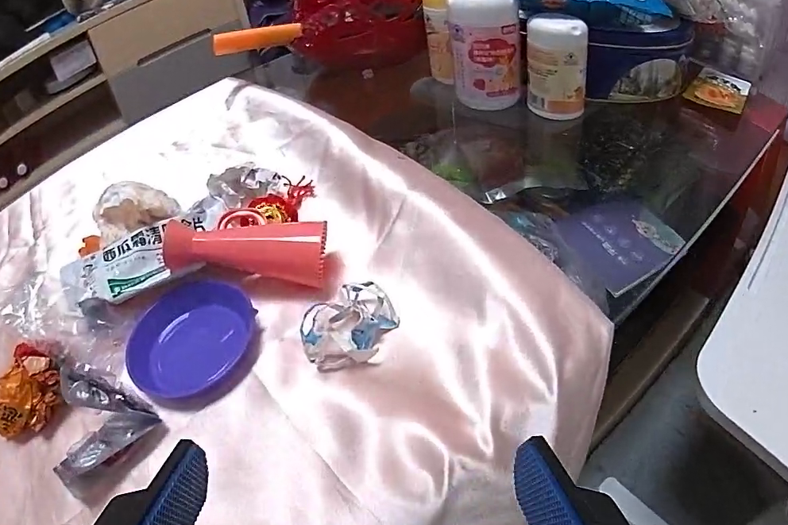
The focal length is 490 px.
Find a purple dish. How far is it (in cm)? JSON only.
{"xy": [191, 349], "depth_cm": 26.0}
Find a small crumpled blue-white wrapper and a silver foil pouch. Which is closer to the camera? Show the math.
Small crumpled blue-white wrapper: pixel (350, 321), depth ~ 24.4 cm
Silver foil pouch: pixel (104, 440), depth ~ 21.4 cm
Comparison: 21.4 < 24.4
Closer to the camera: silver foil pouch
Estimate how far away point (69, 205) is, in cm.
41.2
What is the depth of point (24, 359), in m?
0.225
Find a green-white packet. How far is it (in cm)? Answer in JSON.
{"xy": [128, 269], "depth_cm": 26.9}
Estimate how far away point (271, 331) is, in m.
0.257
